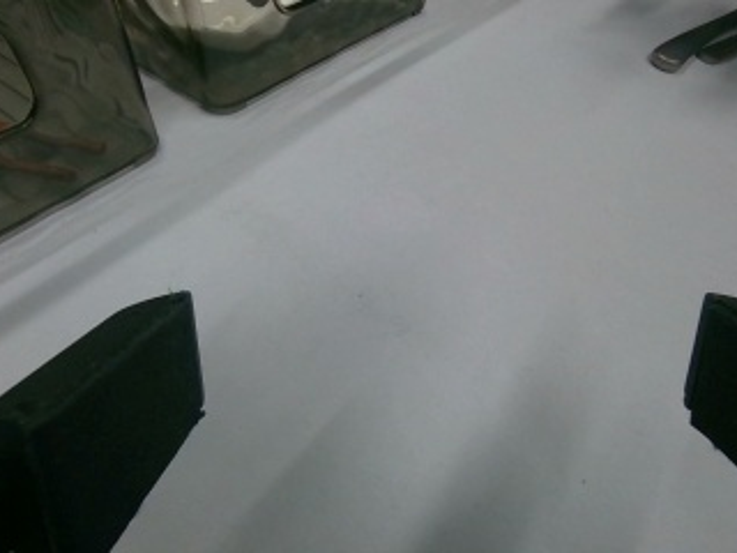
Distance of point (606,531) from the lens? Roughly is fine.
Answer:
about 5 inches
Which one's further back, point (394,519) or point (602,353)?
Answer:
point (602,353)
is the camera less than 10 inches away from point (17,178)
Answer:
yes
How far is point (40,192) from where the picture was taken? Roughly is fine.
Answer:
about 6 inches
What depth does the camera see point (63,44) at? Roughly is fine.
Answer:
about 6 inches
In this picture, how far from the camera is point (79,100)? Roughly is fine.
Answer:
about 6 inches
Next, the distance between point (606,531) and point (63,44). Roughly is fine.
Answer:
about 8 inches
